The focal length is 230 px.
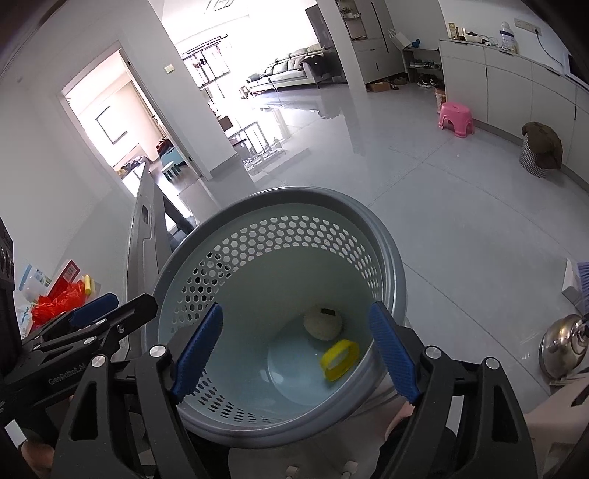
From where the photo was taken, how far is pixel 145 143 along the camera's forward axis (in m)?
4.301

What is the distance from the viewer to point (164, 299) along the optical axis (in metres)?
0.234

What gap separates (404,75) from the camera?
2.540 m

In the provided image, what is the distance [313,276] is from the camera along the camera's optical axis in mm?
328

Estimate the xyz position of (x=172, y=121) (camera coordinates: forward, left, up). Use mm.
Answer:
(1691, 1191, 1257)

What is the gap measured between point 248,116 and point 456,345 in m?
4.415

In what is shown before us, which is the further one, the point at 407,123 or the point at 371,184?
the point at 407,123

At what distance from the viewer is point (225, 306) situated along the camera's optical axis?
32.0cm

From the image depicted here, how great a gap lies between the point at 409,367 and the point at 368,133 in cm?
206.7

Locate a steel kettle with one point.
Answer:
[563,346]

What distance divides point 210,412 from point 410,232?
42.66 inches

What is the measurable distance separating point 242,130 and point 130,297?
339.5cm

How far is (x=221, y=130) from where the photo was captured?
2.033m

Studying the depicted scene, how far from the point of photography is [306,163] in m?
1.730

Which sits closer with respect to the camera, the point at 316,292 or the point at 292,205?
the point at 292,205

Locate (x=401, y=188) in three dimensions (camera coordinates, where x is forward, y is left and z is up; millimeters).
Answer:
(1199, -624, 375)

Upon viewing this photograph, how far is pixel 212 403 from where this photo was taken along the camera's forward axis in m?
0.175

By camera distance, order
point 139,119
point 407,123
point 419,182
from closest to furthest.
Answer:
point 419,182 → point 407,123 → point 139,119
